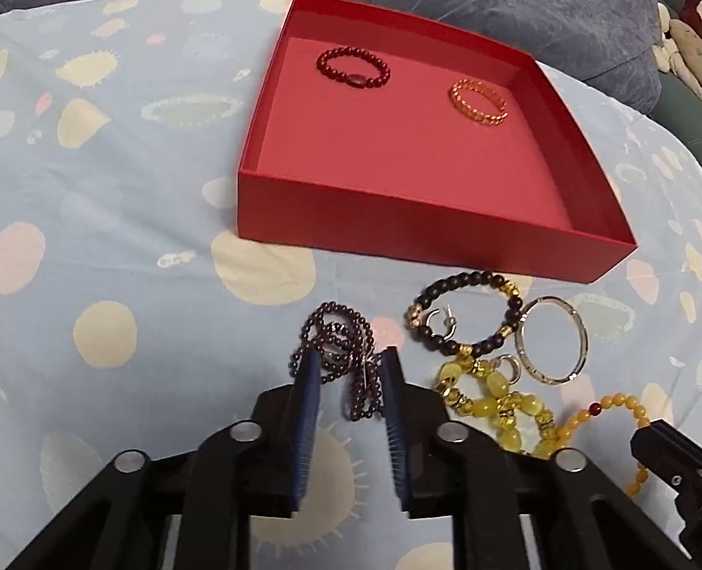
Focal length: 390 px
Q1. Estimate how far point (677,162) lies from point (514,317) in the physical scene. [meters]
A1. Going straight from point (514,317) to point (677,162) covers 0.523 meters.

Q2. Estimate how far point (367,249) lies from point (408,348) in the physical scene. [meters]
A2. Going straight from point (408,348) to point (367,249) covers 0.055 meters.

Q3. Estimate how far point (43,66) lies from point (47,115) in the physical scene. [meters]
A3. Going straight from point (47,115) to point (43,66) covers 0.084 meters.

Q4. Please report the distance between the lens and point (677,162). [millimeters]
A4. Point (677,162) lies at roughly 432 millimeters from the camera.

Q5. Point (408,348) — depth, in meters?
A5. Point (408,348) has a depth from the camera of 0.192 meters.

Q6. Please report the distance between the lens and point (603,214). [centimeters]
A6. Looking through the camera, point (603,214) is about 23.3 centimeters away.

